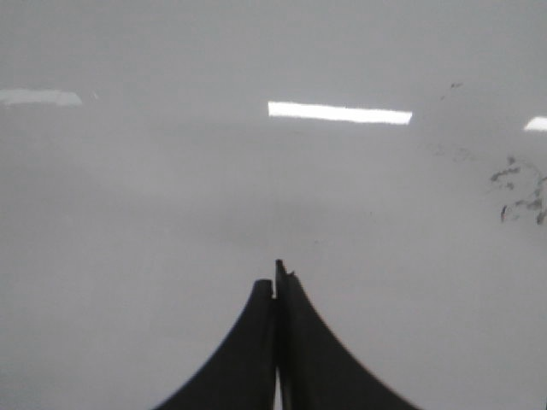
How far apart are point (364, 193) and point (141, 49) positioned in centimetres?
22.7

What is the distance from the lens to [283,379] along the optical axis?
91mm

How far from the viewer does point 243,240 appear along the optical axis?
0.38 m

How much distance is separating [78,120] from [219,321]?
0.23 metres

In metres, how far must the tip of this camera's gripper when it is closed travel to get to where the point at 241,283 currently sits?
0.28

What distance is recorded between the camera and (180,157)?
1.234 feet

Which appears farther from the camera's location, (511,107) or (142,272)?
(142,272)

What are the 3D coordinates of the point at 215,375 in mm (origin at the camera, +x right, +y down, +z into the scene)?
(-9, 30, 70)

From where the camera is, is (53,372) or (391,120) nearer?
(391,120)

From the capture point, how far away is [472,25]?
1.098 feet

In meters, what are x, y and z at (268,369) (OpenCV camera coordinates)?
(0.000, 0.029, 0.071)

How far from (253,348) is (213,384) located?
0.01m

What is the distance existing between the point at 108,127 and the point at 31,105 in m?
0.07

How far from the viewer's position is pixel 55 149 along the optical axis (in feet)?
1.27

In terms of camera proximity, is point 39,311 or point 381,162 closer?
point 381,162

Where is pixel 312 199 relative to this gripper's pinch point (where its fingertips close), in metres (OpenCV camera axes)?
(0.034, -0.028, 0.255)

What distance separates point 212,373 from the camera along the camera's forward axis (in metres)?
0.07

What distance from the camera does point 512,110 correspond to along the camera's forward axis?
0.34m

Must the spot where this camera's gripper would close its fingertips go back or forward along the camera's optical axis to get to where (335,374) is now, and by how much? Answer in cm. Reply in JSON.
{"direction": "back", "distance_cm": 4.7}

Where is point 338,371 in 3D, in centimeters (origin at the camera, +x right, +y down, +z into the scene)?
(1.1, 2.9, 7.0)

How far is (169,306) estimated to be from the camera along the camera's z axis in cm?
40.1

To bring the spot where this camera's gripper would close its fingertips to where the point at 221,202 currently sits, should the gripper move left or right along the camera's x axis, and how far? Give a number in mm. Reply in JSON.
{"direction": "left", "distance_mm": 47}

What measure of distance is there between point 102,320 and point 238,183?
0.19 m

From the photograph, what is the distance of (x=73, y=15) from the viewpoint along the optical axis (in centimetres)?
35.9

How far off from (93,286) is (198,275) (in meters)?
0.10
